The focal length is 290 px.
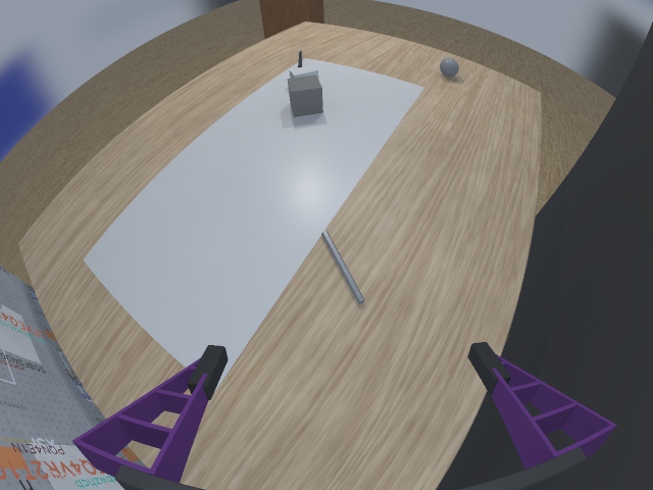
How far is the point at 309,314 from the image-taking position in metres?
0.242

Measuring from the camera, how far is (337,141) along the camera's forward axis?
0.353 meters

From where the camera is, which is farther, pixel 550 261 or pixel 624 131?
pixel 550 261

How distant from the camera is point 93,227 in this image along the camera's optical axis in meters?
0.300

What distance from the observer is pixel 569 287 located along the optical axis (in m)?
0.382

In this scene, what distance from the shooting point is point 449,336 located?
0.226 m

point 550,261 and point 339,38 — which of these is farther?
point 339,38

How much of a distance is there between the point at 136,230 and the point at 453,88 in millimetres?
538

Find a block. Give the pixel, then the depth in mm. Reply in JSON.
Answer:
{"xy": [303, 71], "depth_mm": 406}

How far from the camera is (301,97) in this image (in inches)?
14.12

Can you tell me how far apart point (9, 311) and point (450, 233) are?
1.908 ft

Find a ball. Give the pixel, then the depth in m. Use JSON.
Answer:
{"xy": [449, 66], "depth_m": 0.430}

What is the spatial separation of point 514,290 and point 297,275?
212 mm

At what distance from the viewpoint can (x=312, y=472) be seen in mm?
174

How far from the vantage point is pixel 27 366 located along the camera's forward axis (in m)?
0.189

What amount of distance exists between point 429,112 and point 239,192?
296 mm

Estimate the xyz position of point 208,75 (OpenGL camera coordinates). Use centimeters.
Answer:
(-23.7, 34.2, -48.7)

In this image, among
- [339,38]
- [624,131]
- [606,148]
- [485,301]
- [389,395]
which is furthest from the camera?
[339,38]

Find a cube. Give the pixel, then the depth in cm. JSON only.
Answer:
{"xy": [305, 95], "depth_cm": 35.7}

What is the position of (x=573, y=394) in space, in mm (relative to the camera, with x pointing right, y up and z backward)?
(312, -188, -240)
